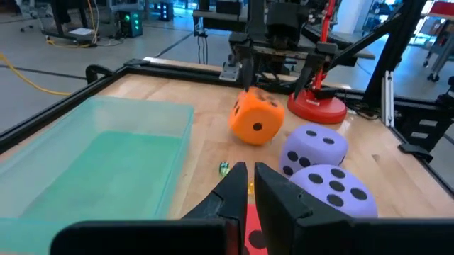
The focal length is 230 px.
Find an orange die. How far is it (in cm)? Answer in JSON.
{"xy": [257, 116], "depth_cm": 39.8}
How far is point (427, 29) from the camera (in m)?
4.038
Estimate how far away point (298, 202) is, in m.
0.067
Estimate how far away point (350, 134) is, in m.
0.514
